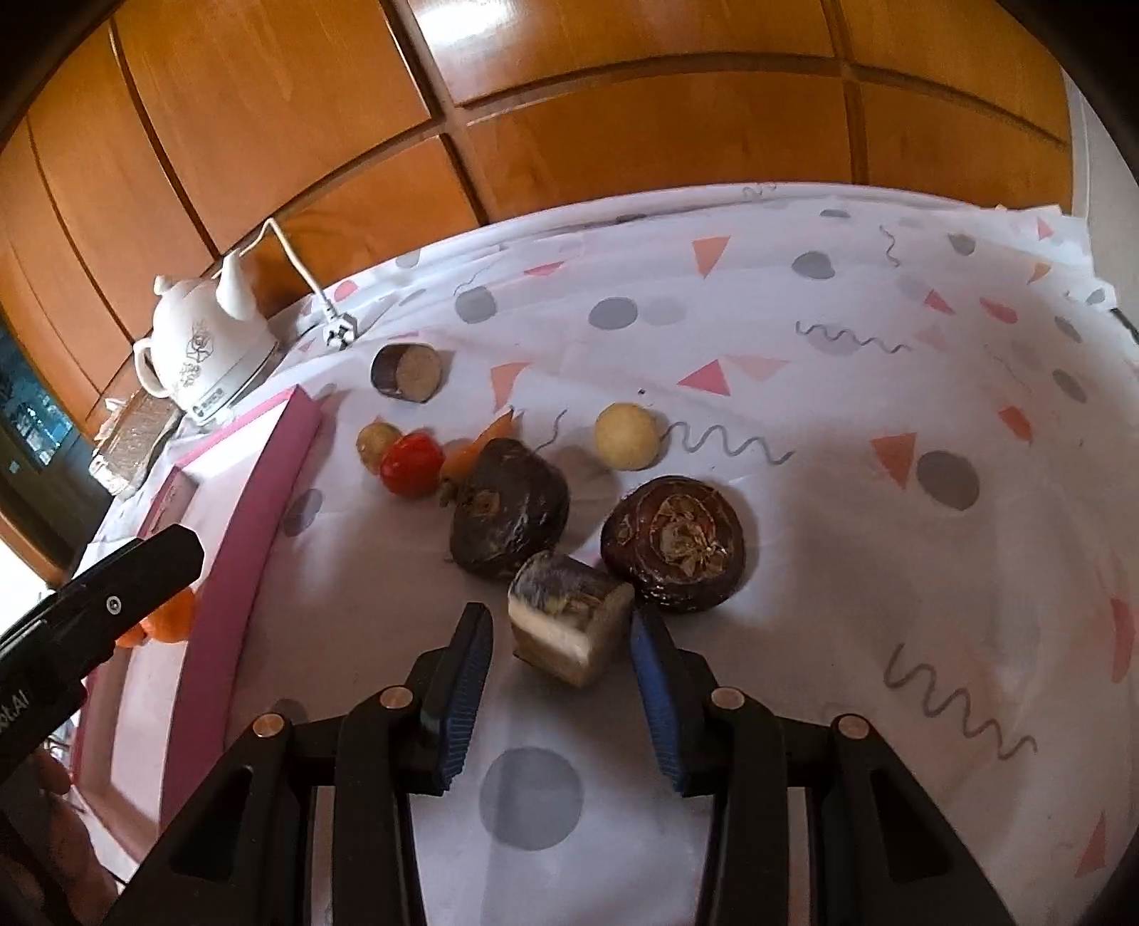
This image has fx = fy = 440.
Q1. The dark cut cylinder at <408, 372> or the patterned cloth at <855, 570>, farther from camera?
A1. the dark cut cylinder

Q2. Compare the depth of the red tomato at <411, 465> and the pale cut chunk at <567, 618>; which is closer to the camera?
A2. the pale cut chunk

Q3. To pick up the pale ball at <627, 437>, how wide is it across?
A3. 1.1 inches

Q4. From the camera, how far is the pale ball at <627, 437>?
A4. 6.3 inches

